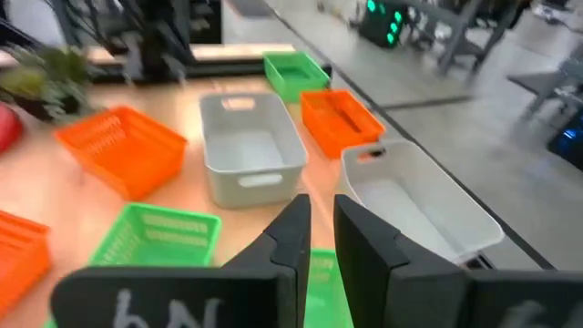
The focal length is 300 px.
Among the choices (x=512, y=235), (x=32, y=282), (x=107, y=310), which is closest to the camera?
(x=107, y=310)

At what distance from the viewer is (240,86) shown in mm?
684

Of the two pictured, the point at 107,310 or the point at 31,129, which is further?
the point at 31,129

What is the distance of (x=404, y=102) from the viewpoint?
217.3 cm

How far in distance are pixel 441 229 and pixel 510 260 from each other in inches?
43.08

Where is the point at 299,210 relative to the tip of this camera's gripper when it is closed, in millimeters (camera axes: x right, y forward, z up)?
(-8, -16, 4)

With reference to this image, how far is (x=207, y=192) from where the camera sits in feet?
1.416

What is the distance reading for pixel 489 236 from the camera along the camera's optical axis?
0.360 m

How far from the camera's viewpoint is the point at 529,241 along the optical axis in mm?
1308

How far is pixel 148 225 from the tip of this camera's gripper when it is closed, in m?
0.302

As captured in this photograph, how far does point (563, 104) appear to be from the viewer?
2351 millimetres

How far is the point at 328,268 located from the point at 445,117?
2.088m

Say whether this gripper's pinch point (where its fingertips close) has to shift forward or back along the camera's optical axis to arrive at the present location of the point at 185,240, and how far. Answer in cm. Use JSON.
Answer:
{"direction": "forward", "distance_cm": 24.5}

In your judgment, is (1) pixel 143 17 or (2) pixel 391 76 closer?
(1) pixel 143 17

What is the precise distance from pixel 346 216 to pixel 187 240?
12.27 inches

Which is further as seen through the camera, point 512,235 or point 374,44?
point 374,44

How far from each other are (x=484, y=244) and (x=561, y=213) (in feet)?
5.295

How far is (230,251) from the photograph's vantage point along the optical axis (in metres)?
0.357

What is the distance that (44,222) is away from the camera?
356mm

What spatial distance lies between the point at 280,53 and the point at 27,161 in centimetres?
54.2

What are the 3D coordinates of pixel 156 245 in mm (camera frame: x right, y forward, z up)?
(-163, 354, -99)

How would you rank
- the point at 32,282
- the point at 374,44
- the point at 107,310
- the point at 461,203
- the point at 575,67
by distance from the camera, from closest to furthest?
the point at 107,310 < the point at 32,282 < the point at 461,203 < the point at 575,67 < the point at 374,44

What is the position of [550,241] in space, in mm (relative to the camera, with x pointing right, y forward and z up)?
(1184, 1326, -357)

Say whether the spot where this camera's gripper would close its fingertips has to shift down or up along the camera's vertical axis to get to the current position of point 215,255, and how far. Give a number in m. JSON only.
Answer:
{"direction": "down", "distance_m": 0.092}

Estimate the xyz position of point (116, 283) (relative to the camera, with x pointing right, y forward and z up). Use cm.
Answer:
(-2.0, 3.4, -1.4)

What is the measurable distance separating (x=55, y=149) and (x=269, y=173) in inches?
13.50

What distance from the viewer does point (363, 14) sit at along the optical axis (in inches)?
131.63
